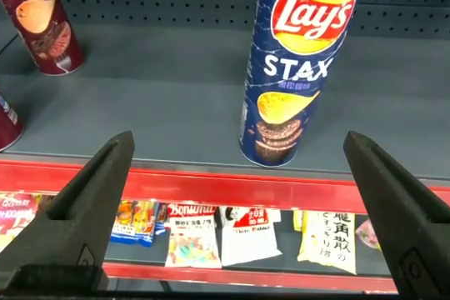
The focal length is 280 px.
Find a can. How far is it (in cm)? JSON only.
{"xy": [299, 28], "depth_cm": 18.1}
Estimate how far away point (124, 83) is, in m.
0.39
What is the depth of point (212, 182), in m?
0.30
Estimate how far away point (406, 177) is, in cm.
9.8
